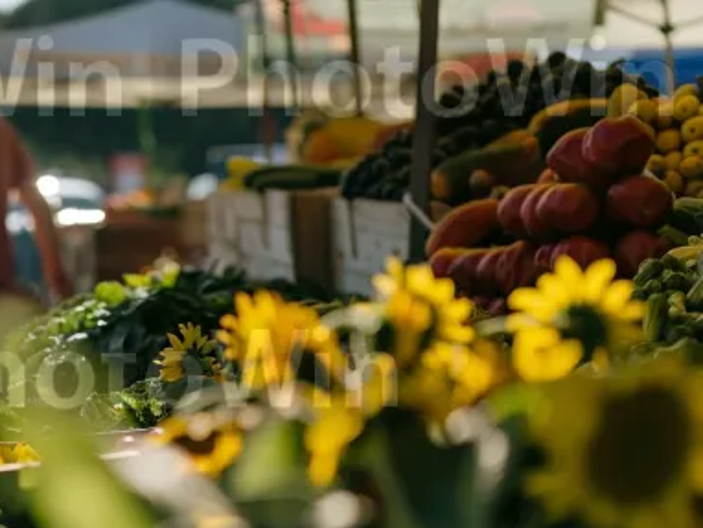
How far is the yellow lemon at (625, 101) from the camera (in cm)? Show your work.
Edge pixels: (608, 98), (646, 98)
Real span: about 9.4 cm
Apparent span = 646 - 608 = 38 px
Focal length: about 1850 px
Distance = focal length * real span / apparent span = 1850 * 9.4 / 38 = 457.6 cm
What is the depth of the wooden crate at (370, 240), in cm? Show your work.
Edge pixels: (368, 199), (368, 295)
Real span: about 27.2 cm
Apparent span = 295 - 199 = 96 px
Distance = focal length * real span / apparent span = 1850 * 27.2 / 96 = 524.2 cm
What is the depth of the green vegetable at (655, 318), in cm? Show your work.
Edge pixels: (658, 293), (653, 342)
Real span: about 6.0 cm
Apparent span = sqrt((658 - 653)^2 + (342 - 293)^2) = 49 px
Distance = focal length * real span / apparent span = 1850 * 6.0 / 49 = 226.5 cm
